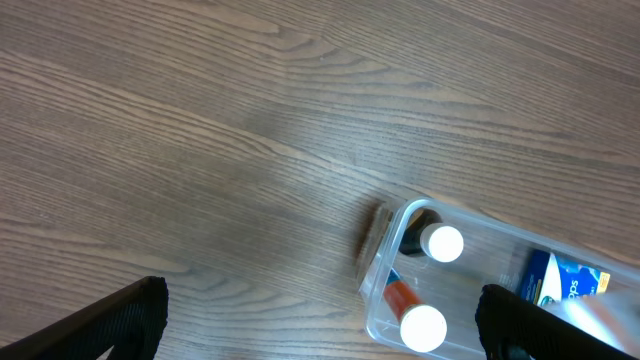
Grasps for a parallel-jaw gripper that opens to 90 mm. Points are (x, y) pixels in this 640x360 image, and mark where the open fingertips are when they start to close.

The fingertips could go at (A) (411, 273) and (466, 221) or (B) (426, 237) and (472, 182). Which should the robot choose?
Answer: A

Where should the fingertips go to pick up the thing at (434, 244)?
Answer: [[417, 262], [441, 210]]

